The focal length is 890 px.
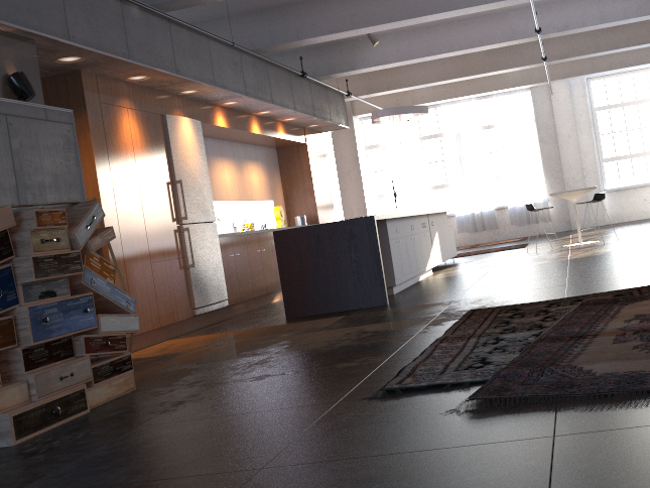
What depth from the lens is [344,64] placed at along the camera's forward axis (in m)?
14.9

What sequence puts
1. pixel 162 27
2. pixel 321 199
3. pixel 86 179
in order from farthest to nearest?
pixel 321 199, pixel 162 27, pixel 86 179

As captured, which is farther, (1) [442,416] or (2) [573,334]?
(2) [573,334]

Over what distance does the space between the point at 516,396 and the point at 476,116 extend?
19565mm

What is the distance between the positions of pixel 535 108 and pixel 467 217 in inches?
129

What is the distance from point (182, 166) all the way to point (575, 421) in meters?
7.67

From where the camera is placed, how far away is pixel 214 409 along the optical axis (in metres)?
4.90

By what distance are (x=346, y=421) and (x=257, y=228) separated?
1090 cm

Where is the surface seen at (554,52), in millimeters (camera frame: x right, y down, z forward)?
(4388, -3661, 16656)

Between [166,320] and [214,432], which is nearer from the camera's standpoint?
[214,432]

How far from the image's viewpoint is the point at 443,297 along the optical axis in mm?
9206

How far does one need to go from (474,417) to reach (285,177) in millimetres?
12096

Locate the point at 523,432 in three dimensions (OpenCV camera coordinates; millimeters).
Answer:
(734, 696, 3263)

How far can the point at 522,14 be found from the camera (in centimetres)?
1400

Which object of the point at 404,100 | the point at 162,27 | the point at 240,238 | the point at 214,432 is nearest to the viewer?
the point at 214,432

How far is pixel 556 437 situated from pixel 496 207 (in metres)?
20.0

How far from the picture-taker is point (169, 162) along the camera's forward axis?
33.4 feet

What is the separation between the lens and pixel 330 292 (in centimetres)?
966

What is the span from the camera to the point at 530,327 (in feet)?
19.2

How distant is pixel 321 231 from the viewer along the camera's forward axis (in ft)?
31.7

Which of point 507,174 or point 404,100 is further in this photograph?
point 507,174

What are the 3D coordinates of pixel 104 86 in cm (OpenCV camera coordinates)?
(-215, -155, 901)

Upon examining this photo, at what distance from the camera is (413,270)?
1178 centimetres
